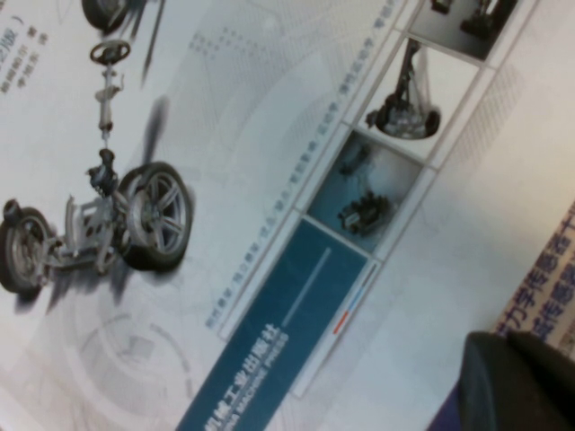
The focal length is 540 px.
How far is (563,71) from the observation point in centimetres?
12.8

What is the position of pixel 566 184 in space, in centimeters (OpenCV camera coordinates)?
(6.6, -1.1, 12.6)

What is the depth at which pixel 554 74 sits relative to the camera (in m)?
0.129

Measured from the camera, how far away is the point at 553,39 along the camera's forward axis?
130 mm

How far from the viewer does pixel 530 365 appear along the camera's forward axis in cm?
9.4

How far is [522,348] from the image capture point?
0.097 m

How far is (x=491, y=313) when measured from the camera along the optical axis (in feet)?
0.426

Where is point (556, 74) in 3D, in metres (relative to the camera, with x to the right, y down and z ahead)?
(0.065, -0.037, 0.129)

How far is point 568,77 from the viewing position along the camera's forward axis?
128mm

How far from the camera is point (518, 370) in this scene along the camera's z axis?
0.091 metres
